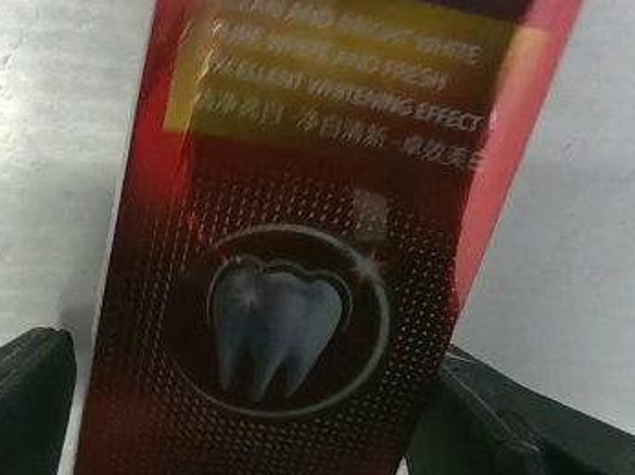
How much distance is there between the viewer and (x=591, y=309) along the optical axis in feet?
0.545

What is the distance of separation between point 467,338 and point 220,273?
7.7 centimetres

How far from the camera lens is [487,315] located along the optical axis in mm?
163

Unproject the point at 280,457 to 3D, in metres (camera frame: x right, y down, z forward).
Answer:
(-0.006, 0.037, 0.121)

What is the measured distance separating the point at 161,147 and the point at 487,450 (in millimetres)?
60

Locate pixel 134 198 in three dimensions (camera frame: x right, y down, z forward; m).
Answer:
(-0.026, -0.006, 0.101)

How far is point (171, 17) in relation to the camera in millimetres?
93

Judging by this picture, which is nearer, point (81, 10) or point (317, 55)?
point (317, 55)

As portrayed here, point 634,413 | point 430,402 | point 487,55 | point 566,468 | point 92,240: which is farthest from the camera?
point 634,413

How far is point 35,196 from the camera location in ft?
0.454

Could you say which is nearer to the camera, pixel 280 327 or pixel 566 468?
pixel 566 468

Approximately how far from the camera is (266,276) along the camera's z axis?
10.8 centimetres

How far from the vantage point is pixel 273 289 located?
10.8 centimetres

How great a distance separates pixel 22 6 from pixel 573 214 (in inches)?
4.56

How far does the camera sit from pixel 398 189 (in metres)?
0.105

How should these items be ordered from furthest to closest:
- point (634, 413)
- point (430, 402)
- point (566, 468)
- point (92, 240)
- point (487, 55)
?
point (634, 413), point (92, 240), point (430, 402), point (487, 55), point (566, 468)

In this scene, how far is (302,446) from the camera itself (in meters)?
0.121

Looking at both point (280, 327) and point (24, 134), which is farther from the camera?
point (24, 134)

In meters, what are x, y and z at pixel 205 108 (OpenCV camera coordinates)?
(-0.015, -0.018, 0.097)

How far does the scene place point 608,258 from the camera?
0.528 ft

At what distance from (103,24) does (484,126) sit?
0.070 m

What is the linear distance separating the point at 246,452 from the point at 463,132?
0.062 meters

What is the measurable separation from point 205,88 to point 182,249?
0.024 meters
